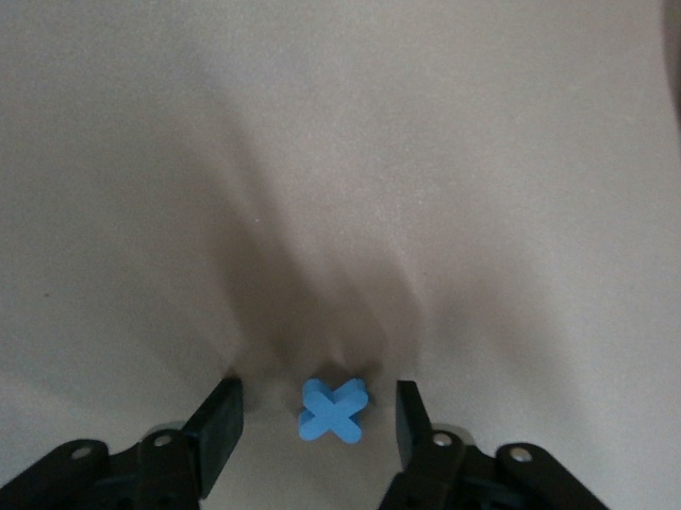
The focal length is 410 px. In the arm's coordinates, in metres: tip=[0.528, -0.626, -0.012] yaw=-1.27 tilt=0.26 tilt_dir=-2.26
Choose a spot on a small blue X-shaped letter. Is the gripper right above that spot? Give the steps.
Small blue X-shaped letter: pixel (333, 410)
Spot straight below the gripper: (317, 415)
Offset right in the image ≈ 0.005 m
Offset up in the image ≈ 0.010 m
Image right, in the arm's axes = (cos(yaw), sin(yaw)) = (cos(-1.27), sin(-1.27)) = (0.296, -0.955)
Image up, in the arm's axes = (-sin(yaw), cos(yaw)) = (0.955, 0.296)
Move = offset right × image right + offset up × image up = 0.005 × (0.296, -0.955) + 0.010 × (0.955, 0.296) = (0.011, -0.002) m
New position = tip + move = (0.528, -0.626) + (0.011, -0.002) = (0.539, -0.628) m
Length of the move = √(0.011² + (-0.002)²) = 0.011 m
Lined up (within 0.02 m)? 0.011 < 0.02, so yes
